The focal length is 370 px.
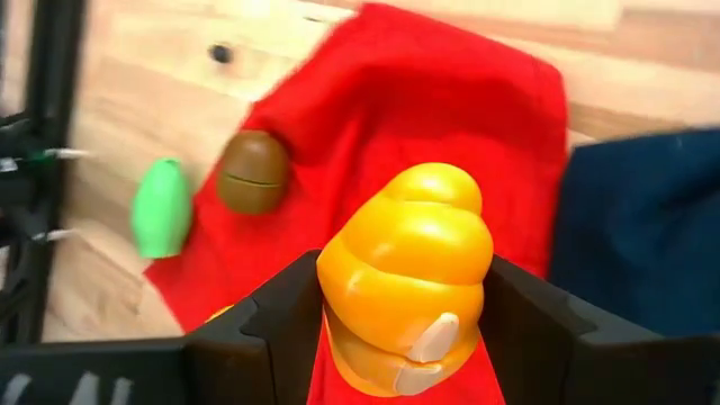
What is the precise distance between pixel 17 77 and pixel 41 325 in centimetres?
32.8

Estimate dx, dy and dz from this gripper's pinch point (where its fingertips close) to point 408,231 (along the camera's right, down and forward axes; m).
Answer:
(-0.001, -0.012, -0.026)

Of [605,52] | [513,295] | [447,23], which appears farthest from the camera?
[447,23]

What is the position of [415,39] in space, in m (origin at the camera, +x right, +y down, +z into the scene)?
(0.029, -0.099, 0.220)

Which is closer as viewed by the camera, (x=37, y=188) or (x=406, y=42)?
(x=406, y=42)

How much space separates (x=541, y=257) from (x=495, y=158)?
0.067 meters

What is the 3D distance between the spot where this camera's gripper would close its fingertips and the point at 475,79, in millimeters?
146

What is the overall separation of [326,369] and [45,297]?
0.450m

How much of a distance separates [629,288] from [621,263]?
1.5 centimetres

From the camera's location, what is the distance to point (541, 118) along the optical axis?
208 mm

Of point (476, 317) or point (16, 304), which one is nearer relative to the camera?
point (476, 317)

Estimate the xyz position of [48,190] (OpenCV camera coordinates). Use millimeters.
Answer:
(-384, -14, 434)

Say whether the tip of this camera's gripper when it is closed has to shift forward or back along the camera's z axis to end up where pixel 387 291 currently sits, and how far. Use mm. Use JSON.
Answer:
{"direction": "back", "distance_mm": 26}

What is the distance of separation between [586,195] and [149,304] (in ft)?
1.379

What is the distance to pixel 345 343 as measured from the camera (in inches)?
3.66

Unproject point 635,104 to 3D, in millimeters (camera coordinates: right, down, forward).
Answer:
(146, -54, 197)

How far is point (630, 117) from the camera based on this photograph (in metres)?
0.198

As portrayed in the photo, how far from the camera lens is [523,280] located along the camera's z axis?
8.1 cm

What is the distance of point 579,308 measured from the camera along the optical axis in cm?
6.8

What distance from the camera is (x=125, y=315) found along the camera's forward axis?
1.341 feet

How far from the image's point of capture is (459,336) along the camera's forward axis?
87 mm

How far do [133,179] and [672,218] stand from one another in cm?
45.3

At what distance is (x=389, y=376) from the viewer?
89 mm

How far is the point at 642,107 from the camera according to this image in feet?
0.643

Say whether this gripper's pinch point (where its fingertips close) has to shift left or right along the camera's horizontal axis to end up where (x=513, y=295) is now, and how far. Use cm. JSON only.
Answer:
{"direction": "right", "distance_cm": 2.1}

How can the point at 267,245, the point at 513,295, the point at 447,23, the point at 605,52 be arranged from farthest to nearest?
1. the point at 267,245
2. the point at 447,23
3. the point at 605,52
4. the point at 513,295

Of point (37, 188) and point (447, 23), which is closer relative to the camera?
point (447, 23)
